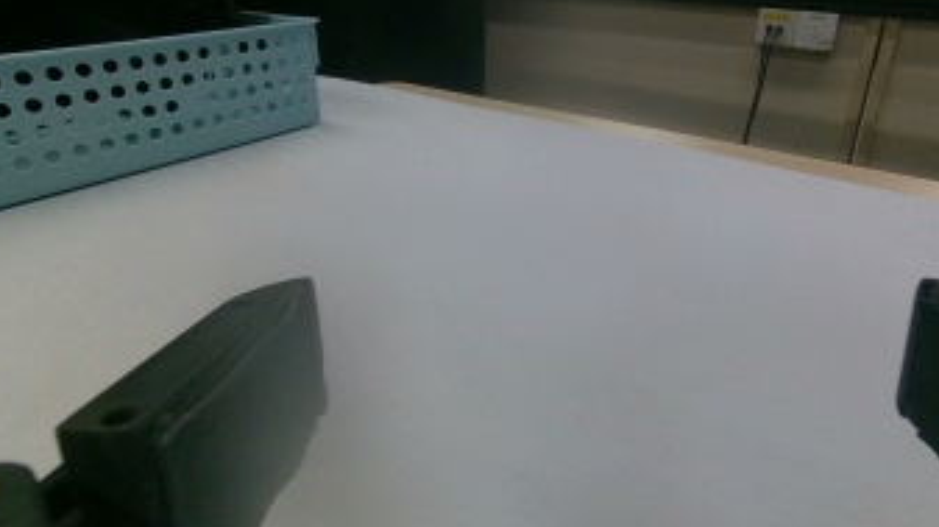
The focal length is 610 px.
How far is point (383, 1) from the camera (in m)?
1.18
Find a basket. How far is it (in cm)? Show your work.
Pixel: (121, 98)
Opposite edges: (129, 41), (150, 168)
Size in pixels = √((150 - 129)² + (168 - 41)²) = 129 px
Physical size ≈ 8.1 cm
Distance = focal length × physical size / size in pixels = 610 × 8.1 / 129 = 38.3 cm
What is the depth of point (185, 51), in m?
0.41
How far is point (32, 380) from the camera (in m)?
0.22
